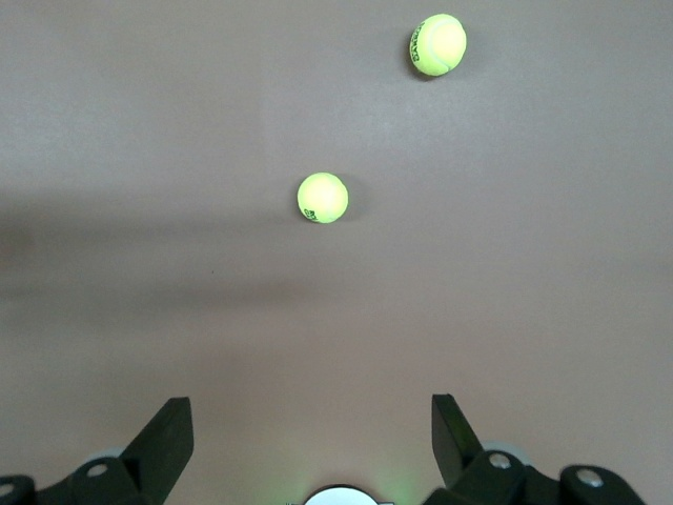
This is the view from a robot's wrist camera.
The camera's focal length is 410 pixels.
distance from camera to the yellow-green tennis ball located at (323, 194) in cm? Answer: Roughly 53.1 centimeters
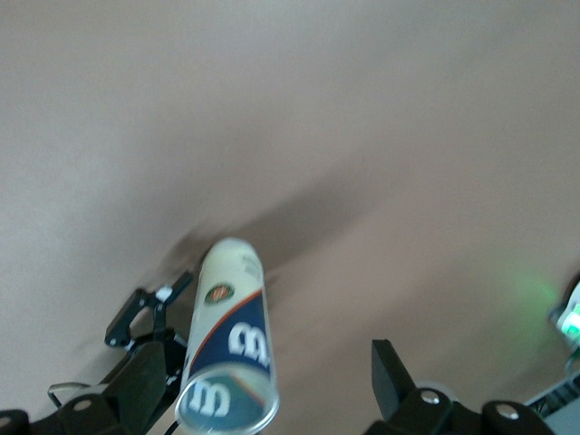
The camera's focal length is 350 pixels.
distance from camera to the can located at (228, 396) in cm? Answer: Roughly 30.1 centimeters
